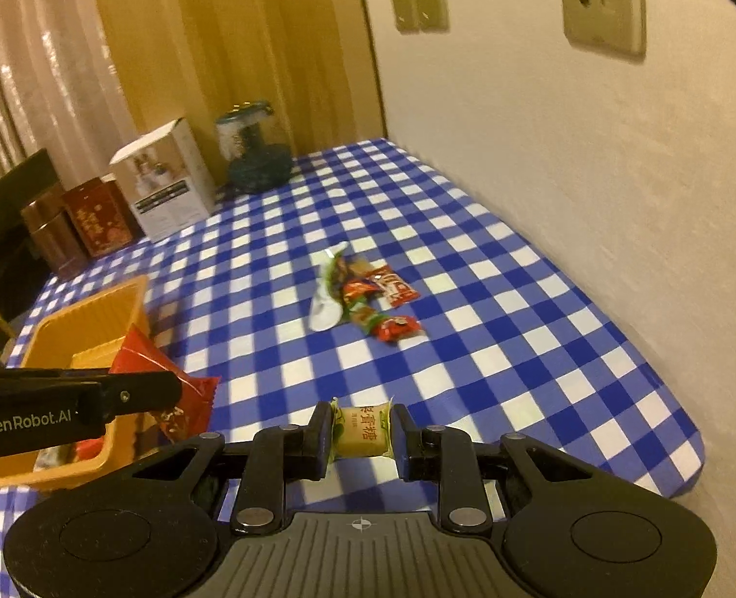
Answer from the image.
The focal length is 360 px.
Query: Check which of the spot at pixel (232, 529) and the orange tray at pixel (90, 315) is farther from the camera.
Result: The farther one is the orange tray at pixel (90, 315).
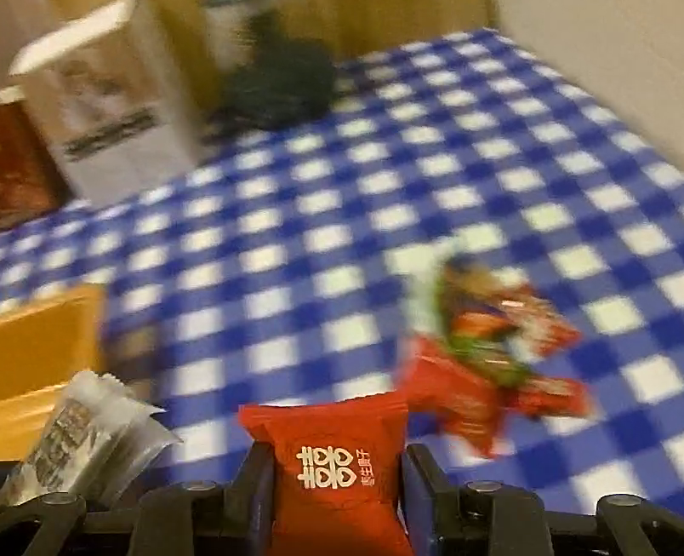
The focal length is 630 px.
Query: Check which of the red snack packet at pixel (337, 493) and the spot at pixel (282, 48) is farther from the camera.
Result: The farther one is the spot at pixel (282, 48).
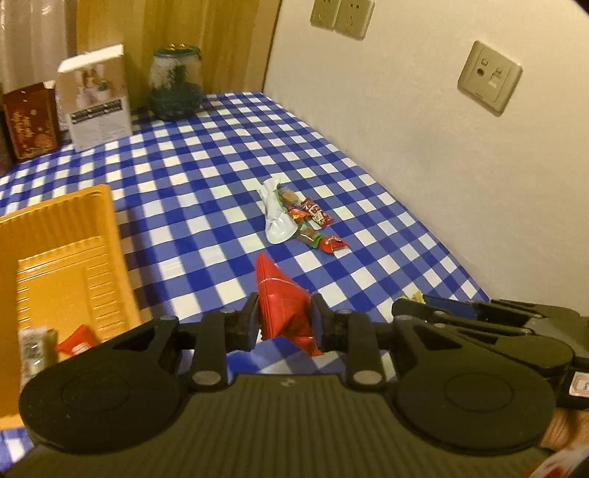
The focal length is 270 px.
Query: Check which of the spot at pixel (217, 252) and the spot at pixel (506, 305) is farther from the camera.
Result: The farther one is the spot at pixel (217, 252).
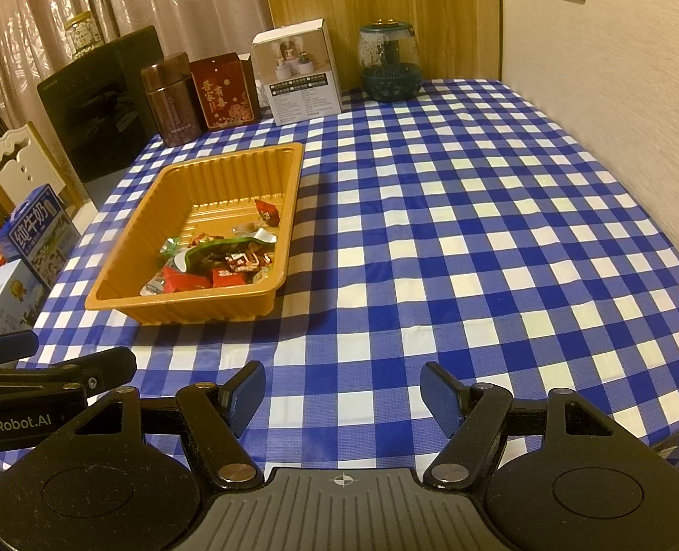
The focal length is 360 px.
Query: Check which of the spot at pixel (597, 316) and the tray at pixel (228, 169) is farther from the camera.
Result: The farther one is the tray at pixel (228, 169).
